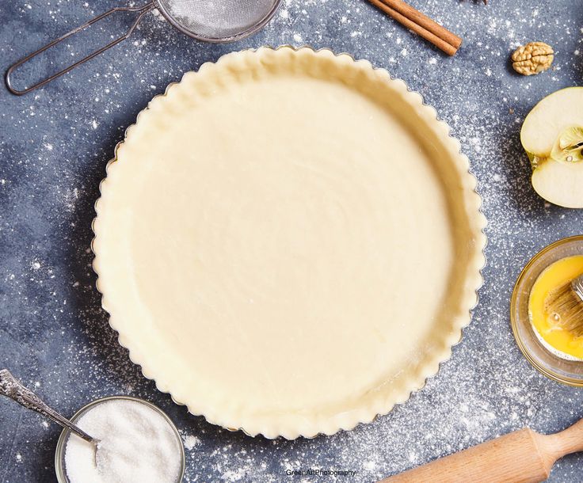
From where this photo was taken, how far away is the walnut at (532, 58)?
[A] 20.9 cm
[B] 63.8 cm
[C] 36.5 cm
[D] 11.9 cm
B

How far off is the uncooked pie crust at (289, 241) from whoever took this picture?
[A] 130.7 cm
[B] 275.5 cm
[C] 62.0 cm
C

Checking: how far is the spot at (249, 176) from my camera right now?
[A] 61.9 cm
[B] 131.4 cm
A

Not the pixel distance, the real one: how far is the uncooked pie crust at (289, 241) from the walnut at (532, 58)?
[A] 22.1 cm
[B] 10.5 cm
A

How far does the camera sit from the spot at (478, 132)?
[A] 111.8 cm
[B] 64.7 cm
B

